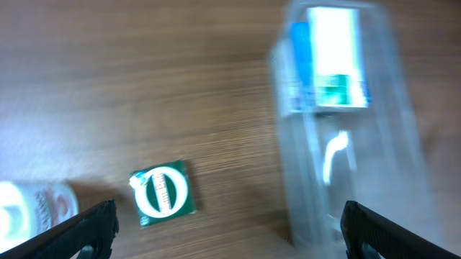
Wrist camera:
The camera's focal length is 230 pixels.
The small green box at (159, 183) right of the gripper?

no

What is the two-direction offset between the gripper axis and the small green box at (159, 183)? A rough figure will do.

8 cm left, 10 cm down

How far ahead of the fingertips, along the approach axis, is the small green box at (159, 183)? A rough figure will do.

about 14 cm

